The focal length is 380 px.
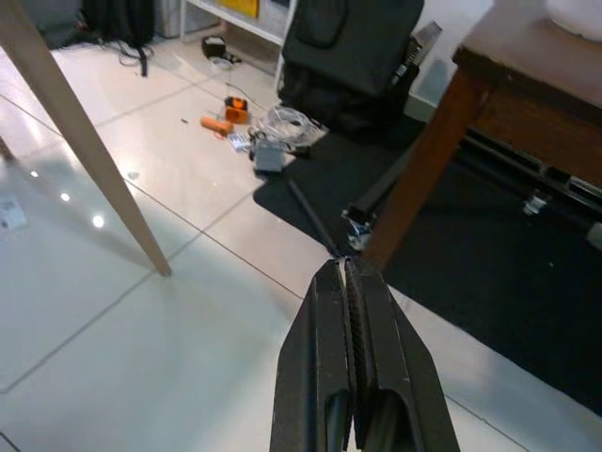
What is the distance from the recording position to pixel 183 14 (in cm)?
152.6

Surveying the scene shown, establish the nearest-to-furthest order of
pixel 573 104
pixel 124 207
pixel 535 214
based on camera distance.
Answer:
pixel 573 104, pixel 124 207, pixel 535 214

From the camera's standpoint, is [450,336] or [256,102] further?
[256,102]

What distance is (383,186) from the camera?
101.5cm

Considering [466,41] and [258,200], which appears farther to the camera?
[258,200]

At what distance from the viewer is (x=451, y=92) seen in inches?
16.69

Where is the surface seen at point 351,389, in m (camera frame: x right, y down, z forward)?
(0.009, 0.030, 0.068)

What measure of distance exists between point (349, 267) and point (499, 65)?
1.246 ft

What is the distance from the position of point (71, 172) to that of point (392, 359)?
1.19 meters

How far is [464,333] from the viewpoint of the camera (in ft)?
3.15

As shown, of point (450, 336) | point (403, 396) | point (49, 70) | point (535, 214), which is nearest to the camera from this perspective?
point (403, 396)

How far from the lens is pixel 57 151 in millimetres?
1091

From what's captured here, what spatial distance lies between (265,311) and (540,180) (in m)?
1.08

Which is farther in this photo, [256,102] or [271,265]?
[256,102]

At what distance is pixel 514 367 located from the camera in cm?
92.2

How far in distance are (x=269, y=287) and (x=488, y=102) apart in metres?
0.67

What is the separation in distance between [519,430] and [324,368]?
3.269ft

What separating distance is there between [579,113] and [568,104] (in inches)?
0.56

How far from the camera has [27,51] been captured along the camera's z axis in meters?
0.45

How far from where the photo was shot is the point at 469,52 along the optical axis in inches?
15.33

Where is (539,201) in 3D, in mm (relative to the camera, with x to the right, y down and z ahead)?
(820, -78, 1292)

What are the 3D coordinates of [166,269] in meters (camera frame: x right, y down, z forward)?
(-0.325, 0.111, 0.900)

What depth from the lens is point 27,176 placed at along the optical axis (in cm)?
101.0
